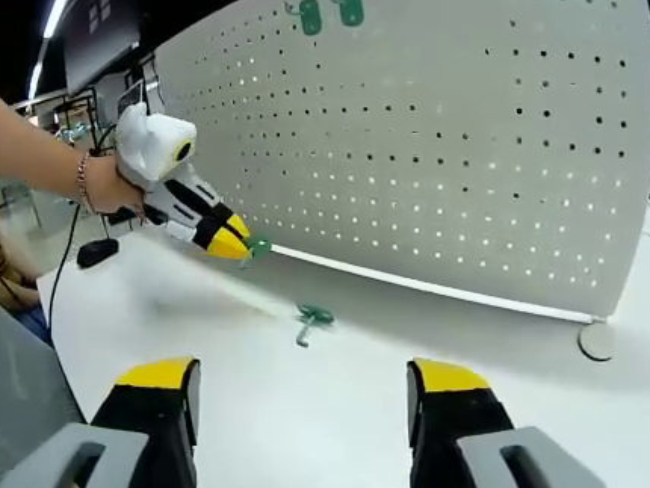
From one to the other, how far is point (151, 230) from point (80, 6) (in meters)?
0.826

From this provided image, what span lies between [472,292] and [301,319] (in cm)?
19.3

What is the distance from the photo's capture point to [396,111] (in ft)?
0.948

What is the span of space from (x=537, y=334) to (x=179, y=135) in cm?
41.1

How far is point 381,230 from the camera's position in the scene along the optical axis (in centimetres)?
36.5

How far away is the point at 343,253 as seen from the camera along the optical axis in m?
0.416

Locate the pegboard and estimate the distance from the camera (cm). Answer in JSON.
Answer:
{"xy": [461, 129], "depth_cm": 26.1}

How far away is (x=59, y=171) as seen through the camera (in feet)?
0.839

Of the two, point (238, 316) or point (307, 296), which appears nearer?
point (238, 316)

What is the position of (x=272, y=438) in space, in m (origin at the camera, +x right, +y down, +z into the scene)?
(-0.037, 0.154, 0.214)

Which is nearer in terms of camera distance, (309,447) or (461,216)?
(309,447)

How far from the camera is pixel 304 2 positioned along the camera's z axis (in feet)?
0.907

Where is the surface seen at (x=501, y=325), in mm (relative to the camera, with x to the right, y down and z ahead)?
(183, 88, 290)

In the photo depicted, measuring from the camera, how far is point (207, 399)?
0.250 metres

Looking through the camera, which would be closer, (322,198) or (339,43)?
(339,43)

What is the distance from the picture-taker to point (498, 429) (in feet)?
0.191

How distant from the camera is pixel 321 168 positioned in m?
0.375

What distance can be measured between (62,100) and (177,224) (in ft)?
21.365
